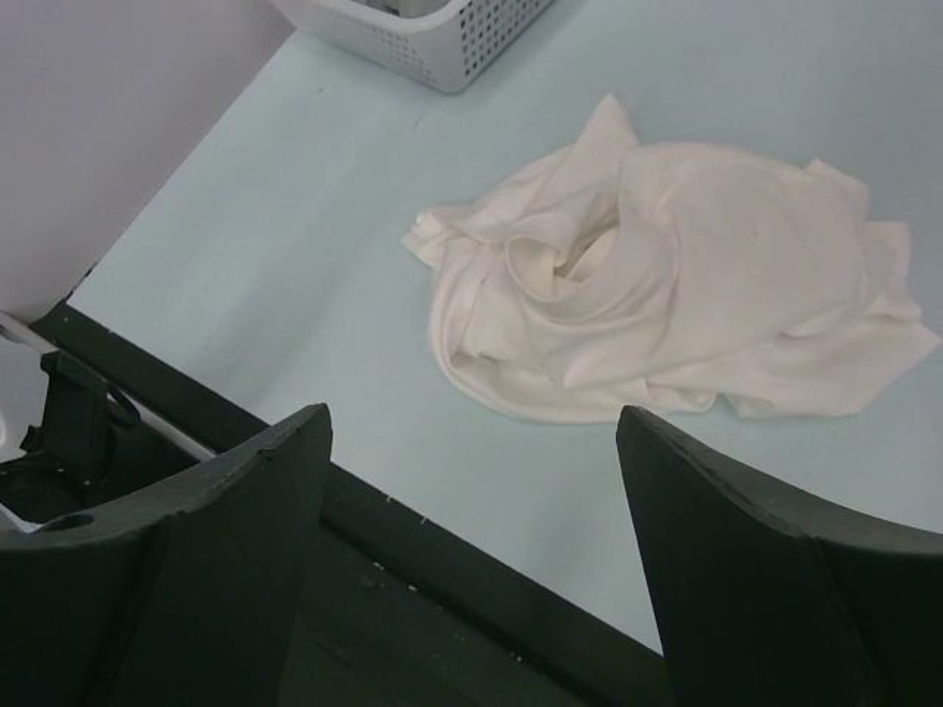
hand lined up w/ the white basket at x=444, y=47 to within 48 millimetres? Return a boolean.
false
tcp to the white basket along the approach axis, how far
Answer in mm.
It's 437 millimetres.
